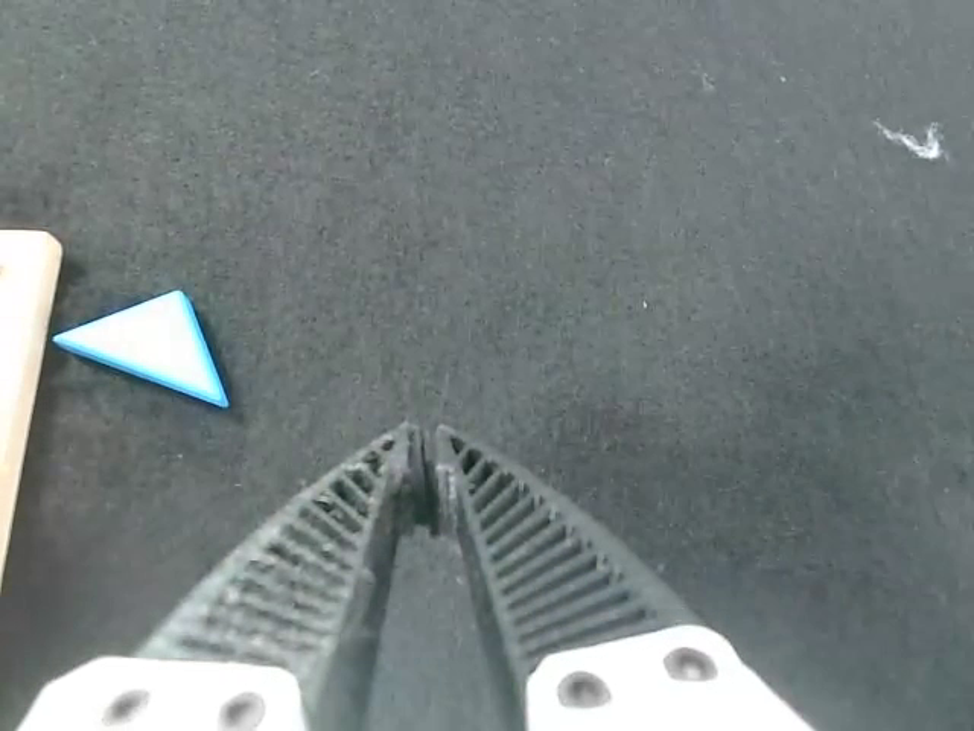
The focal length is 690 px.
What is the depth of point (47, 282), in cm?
18.7
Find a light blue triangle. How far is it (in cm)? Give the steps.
Position in the image: (146, 347)
Edges: (138, 377), (169, 292)
Span in pixels = sqrt((169 - 138)^2 + (377 - 292)^2) = 90 px
True span: about 2.4 cm
Depth = focal length * true span / span in pixels = 690 * 2.4 / 90 = 18.4 cm
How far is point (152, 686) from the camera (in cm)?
7.4
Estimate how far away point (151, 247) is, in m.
0.198
